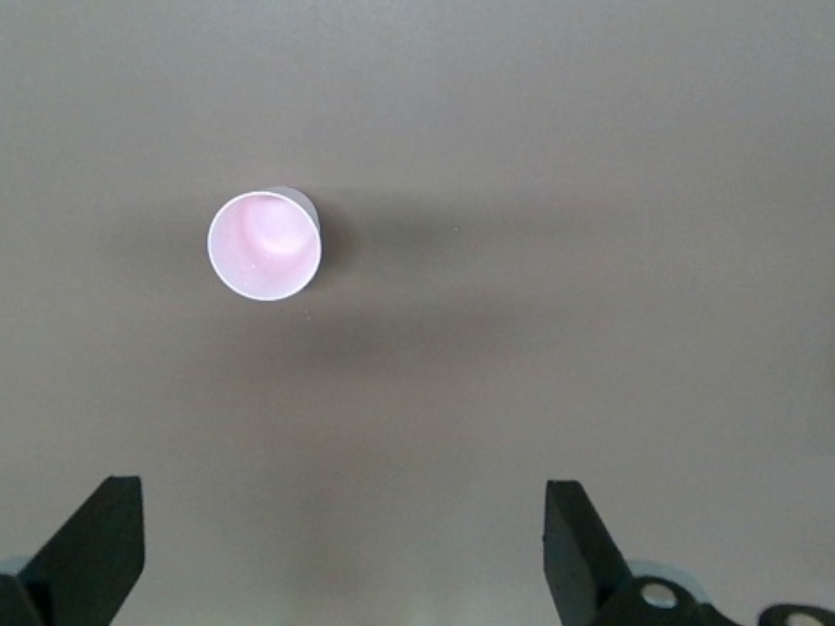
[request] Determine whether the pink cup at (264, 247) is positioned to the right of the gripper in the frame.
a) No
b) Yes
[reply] a)
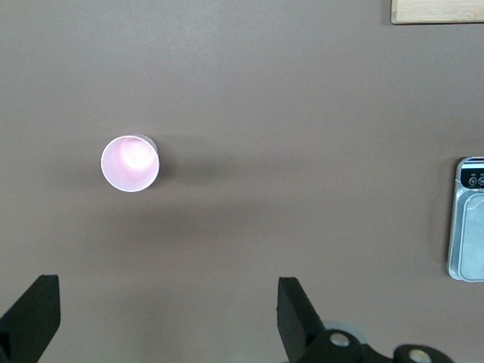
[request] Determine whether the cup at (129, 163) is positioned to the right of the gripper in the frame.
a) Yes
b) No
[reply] b)
